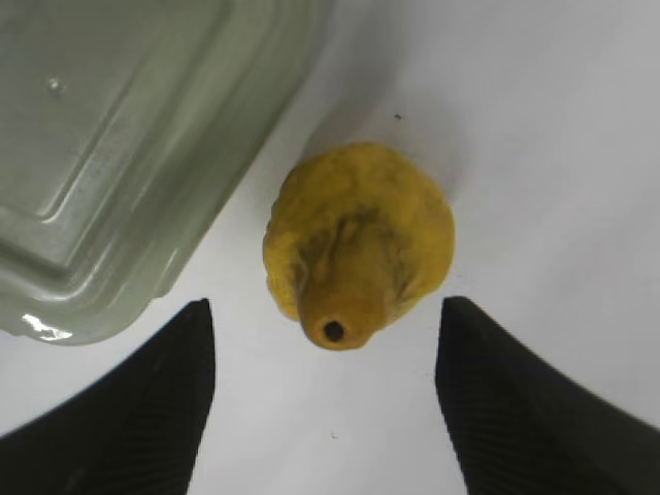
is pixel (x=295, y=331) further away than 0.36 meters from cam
No.
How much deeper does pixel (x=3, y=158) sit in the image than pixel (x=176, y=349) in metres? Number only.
0.047
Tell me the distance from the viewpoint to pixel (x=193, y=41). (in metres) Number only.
0.140
